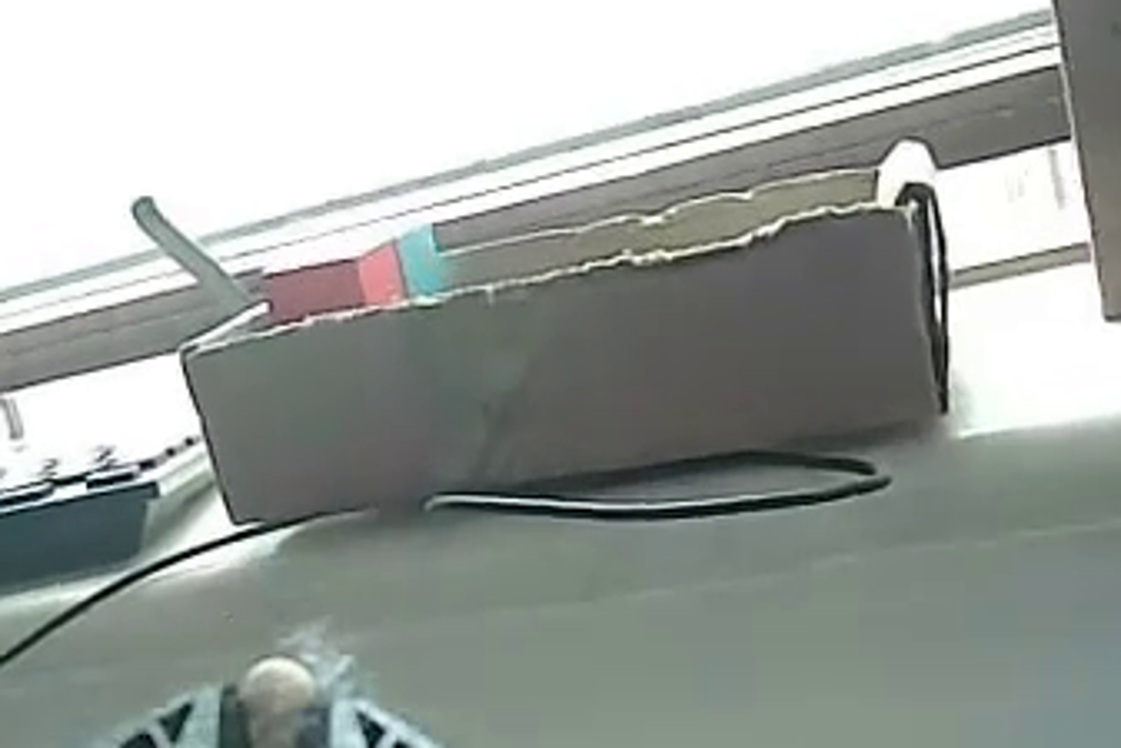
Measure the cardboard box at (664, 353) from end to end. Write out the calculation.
Actual span ≈ 18.1 cm
Edges: (207, 435), (930, 306)
Span in the image = √((930 - 207)² + (435 - 306)²) = 734 px
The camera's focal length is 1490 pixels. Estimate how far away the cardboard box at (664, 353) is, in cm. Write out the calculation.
Distance = focal length × actual span / span in the image = 1490 × 18.1 / 734 = 36.7 cm
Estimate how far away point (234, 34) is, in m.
0.75
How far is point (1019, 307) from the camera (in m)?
0.44
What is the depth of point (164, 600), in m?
0.40
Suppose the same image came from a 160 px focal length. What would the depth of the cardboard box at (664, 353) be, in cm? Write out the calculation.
Distance = focal length × actual span / span in the image = 160 × 18.1 / 734 = 3.9 cm
